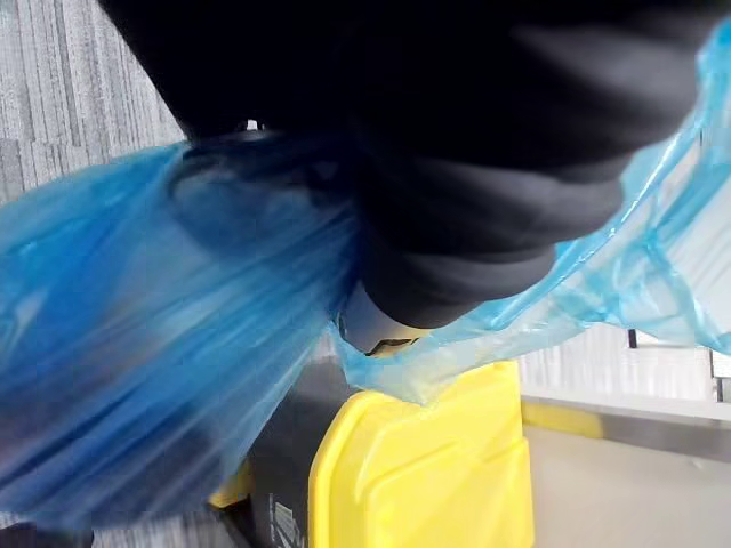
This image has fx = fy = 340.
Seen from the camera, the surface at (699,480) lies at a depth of 34 centimetres.
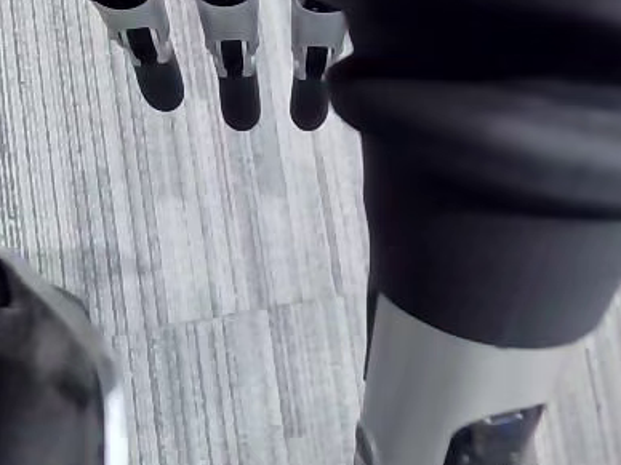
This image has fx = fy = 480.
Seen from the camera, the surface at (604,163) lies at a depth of 5 centimetres.
